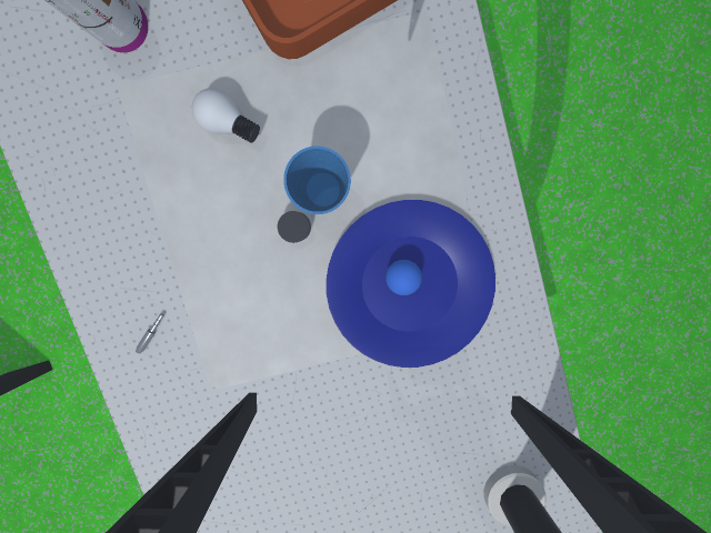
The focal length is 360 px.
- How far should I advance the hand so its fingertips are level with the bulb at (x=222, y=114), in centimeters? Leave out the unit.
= 35.1
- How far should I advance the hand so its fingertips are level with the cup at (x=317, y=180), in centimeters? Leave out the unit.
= 39.7
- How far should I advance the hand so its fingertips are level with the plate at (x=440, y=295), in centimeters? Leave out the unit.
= 40.3
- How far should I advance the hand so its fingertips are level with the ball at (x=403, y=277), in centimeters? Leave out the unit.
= 35.3
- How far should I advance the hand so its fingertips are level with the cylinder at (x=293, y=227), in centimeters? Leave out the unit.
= 37.4
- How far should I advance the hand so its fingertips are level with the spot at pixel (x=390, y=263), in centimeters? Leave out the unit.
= 40.1
